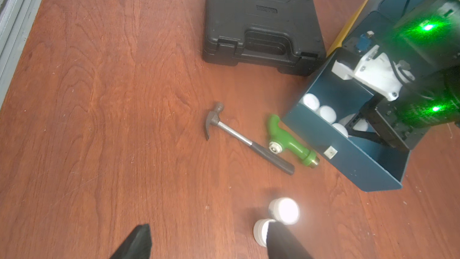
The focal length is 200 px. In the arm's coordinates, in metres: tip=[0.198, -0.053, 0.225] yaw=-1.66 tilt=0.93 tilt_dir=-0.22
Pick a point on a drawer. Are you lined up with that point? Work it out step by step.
Drawer: at (359, 171)
Spot straight below the gripper: (185, 221)
Error right in the picture ≈ 0.277 m
Error up in the picture ≈ 0.065 m
Picture right, in the arm's axes = (cos(yaw), sin(yaw)) = (cos(-1.66), sin(-1.66)) = (-0.089, -0.996)
Picture up, in the arm's axes = (-sin(yaw), cos(yaw)) = (0.996, -0.089)
Move = error right × picture right + error up × picture up = 0.277 × (-0.089, -0.996) + 0.065 × (0.996, -0.089) = (0.040, -0.282) m
Target = tip + move = (0.198, -0.053) + (0.040, -0.282) = (0.238, -0.335) m
Distance to move = √(0.040² + (-0.282)²) = 0.285 m
Lined up (within 0.02 m)? 0.285 ≥ 0.02, so no
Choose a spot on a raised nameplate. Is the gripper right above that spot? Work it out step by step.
Raised nameplate: at (266, 9)
Spot straight below the gripper: (185, 221)
Error right in the picture ≈ 0.138 m
Error up in the picture ≈ 0.347 m
Picture right, in the arm's axes = (cos(yaw), sin(yaw)) = (cos(-1.66), sin(-1.66)) = (-0.089, -0.996)
Picture up, in the arm's axes = (-sin(yaw), cos(yaw)) = (0.996, -0.089)
Move = error right × picture right + error up × picture up = 0.138 × (-0.089, -0.996) + 0.347 × (0.996, -0.089) = (0.333, -0.168) m
Target = tip + move = (0.198, -0.053) + (0.333, -0.168) = (0.531, -0.221) m
Distance to move = √(0.333² + (-0.168)²) = 0.373 m
Lined up (within 0.02 m)? 0.373 ≥ 0.02, so no
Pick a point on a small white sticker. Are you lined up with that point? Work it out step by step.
Small white sticker: at (330, 152)
Spot straight below the gripper: (185, 221)
Error right in the picture ≈ 0.236 m
Error up in the picture ≈ 0.094 m
Picture right, in the arm's axes = (cos(yaw), sin(yaw)) = (cos(-1.66), sin(-1.66)) = (-0.089, -0.996)
Picture up, in the arm's axes = (-sin(yaw), cos(yaw)) = (0.996, -0.089)
Move = error right × picture right + error up × picture up = 0.236 × (-0.089, -0.996) + 0.094 × (0.996, -0.089) = (0.073, -0.243) m
Target = tip + move = (0.198, -0.053) + (0.073, -0.243) = (0.271, -0.296) m
Distance to move = √(0.073² + (-0.243)²) = 0.254 m
Lined up (within 0.02 m)? 0.254 ≥ 0.02, so no
